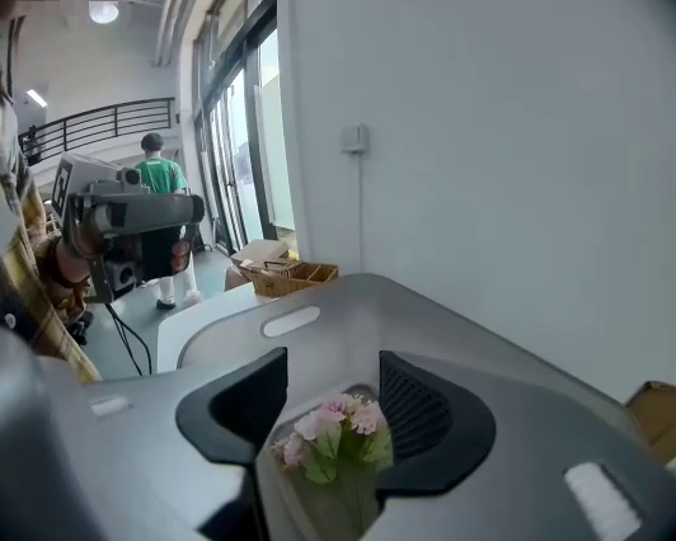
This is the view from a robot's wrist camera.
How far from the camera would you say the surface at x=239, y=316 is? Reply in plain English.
It's about 0.20 meters away.
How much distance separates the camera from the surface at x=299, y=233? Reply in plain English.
About 0.87 meters from the camera.
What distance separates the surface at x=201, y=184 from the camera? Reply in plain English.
Looks like 3.08 meters.
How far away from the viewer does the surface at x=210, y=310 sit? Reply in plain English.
That's 0.59 meters.
